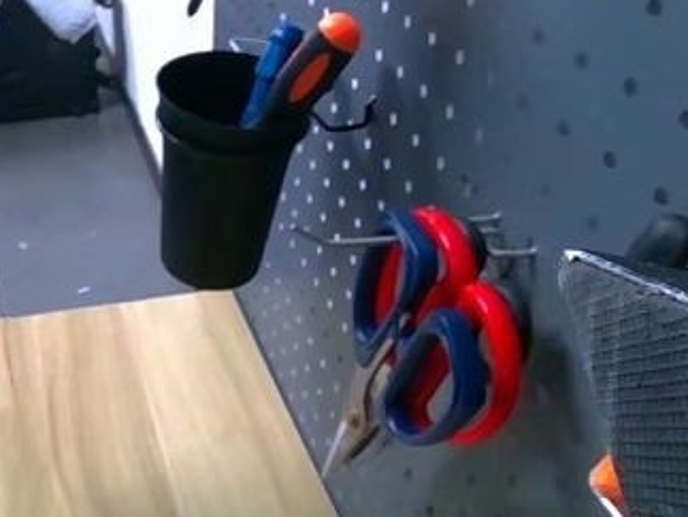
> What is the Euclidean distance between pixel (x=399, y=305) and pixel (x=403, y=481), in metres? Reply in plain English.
Measured point to point, pixel (x=399, y=305) and pixel (x=403, y=481) are 0.18 metres apart.
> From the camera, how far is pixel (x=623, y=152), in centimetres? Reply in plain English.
Along the camera's viewing axis, pixel (x=623, y=152) is 28 centimetres out.
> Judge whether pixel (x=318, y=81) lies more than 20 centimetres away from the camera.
yes
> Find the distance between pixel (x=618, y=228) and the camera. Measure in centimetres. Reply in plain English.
The estimated depth of pixel (x=618, y=228) from the camera is 28 centimetres.
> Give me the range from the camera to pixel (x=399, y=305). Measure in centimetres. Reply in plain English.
Measured from the camera, pixel (x=399, y=305) is 32 centimetres away.
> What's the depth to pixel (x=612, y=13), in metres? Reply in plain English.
The distance from the camera to pixel (x=612, y=13) is 0.27 metres.
